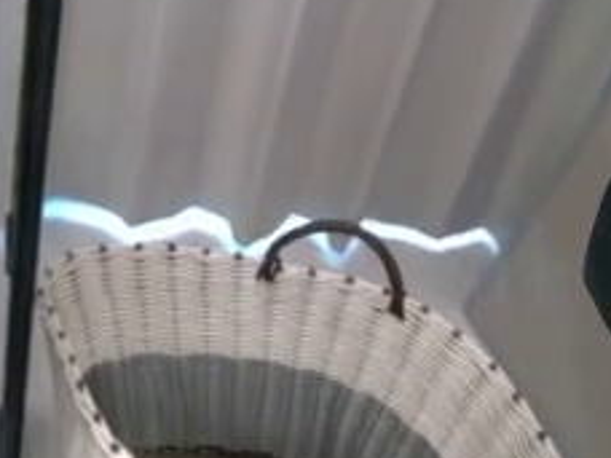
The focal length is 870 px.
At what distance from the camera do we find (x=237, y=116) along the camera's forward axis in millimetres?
1514

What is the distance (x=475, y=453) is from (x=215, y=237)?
87.1 centimetres

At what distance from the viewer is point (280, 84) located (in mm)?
1467

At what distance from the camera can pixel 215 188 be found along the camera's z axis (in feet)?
5.322

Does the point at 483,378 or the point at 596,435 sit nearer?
the point at 483,378

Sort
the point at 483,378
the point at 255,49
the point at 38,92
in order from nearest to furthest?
the point at 38,92 < the point at 483,378 < the point at 255,49

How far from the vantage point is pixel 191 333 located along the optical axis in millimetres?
954

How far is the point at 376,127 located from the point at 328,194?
0.556 ft

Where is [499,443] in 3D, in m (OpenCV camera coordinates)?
(0.182, 0.204, 0.847)

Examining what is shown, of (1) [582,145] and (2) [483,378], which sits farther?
(1) [582,145]

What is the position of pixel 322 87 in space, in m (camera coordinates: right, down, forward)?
(0.026, -0.245, 1.508)

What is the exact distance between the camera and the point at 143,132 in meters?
1.485

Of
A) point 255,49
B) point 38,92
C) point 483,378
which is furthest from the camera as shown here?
point 255,49

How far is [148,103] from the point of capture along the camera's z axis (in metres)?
1.450

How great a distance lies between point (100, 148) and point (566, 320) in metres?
0.853

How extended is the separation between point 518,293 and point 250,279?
86.2 centimetres

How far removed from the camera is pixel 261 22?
139.5 centimetres

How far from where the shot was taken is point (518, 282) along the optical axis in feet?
5.398

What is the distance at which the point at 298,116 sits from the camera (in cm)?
153.7

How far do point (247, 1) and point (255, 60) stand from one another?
0.104 m

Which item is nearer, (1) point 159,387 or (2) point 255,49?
(1) point 159,387

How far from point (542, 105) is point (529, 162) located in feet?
0.444

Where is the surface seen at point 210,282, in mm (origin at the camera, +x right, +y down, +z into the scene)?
(-103, 57, 909)
